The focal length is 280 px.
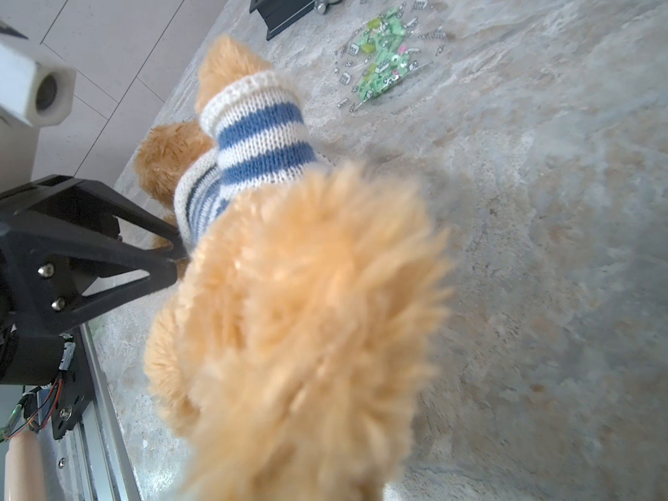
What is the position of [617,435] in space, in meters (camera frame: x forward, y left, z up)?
(0.130, -0.123, -0.076)

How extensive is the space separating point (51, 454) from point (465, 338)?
1.560 ft

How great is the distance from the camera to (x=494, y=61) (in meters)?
0.231

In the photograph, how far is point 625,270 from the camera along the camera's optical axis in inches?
5.98

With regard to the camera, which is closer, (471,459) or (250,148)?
(250,148)

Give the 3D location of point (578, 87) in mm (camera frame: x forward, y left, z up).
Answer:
(196, -148, 92)

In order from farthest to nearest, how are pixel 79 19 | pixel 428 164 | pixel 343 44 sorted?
1. pixel 79 19
2. pixel 343 44
3. pixel 428 164

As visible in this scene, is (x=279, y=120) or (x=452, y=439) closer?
(x=279, y=120)

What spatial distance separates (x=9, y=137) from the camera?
0.439ft

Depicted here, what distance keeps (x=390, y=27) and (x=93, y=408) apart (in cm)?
50.6

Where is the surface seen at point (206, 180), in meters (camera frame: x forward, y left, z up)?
(0.143, 0.067, 0.033)

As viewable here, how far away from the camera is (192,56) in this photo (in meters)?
0.602

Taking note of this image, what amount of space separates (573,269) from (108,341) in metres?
0.468

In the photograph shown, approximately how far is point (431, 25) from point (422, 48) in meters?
0.022

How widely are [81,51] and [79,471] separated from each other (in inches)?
24.40

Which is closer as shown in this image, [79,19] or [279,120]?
[279,120]

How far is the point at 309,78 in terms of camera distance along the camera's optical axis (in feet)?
1.098

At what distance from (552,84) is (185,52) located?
26.06 inches

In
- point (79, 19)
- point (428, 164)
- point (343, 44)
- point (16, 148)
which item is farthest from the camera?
point (79, 19)

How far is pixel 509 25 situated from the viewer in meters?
0.238

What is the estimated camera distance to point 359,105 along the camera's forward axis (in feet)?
0.918

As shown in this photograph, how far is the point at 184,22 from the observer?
57.3 centimetres

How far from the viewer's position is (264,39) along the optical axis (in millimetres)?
425
